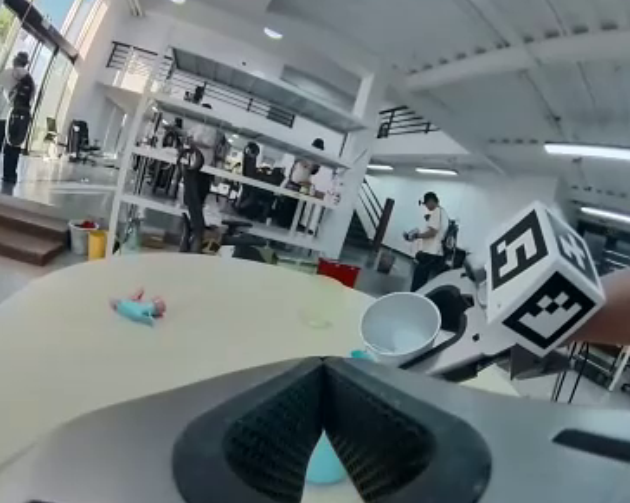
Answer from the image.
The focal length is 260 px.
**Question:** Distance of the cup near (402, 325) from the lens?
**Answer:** 26.8 cm.

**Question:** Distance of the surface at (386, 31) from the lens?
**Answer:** 206.3 cm.

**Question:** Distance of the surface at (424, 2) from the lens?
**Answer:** 150.7 cm.

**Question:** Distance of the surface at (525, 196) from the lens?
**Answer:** 400.9 cm.

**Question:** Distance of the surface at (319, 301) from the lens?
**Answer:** 72.4 cm.

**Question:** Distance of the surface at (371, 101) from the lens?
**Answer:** 264.4 cm.

